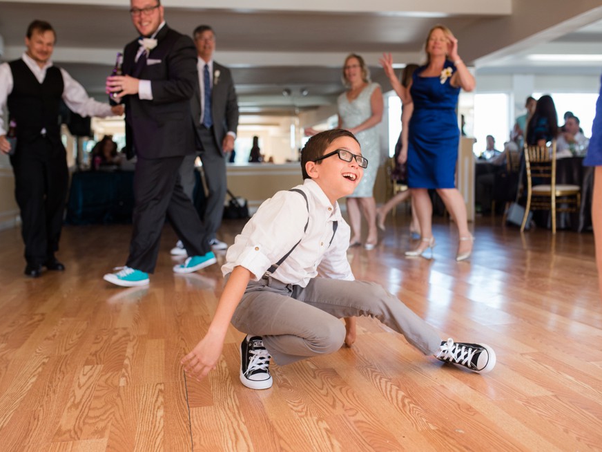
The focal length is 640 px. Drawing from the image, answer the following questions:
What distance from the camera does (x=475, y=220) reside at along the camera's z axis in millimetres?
7872

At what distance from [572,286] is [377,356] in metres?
1.55

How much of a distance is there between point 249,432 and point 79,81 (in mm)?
10721

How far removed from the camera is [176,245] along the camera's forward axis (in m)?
5.30

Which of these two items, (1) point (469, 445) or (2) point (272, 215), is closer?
(1) point (469, 445)

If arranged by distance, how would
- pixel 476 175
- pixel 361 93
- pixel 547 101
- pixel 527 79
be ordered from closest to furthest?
1. pixel 361 93
2. pixel 547 101
3. pixel 476 175
4. pixel 527 79

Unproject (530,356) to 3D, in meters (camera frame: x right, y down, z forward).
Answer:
(0.66, 0.37, 1.81)

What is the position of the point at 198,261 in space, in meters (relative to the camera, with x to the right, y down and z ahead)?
(-0.59, 0.20, 3.67)

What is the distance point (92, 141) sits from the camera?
529 inches

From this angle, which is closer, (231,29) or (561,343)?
(561,343)

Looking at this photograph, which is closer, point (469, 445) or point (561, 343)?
point (469, 445)

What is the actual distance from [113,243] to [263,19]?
3.15m

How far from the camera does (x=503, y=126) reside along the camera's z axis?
13284 millimetres

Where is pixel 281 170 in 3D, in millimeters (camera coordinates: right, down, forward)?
(-322, -911, 10460)

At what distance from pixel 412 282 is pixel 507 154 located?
18.7 feet

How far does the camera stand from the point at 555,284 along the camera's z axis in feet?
9.98

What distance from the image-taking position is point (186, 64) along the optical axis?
311 centimetres

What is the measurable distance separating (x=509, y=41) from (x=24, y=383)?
6288 millimetres

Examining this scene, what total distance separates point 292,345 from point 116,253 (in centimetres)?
342

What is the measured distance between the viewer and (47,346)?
2.02 meters

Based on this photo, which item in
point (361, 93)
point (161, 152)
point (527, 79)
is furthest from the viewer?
point (527, 79)

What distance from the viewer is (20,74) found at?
138 inches

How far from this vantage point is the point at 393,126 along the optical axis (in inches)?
462
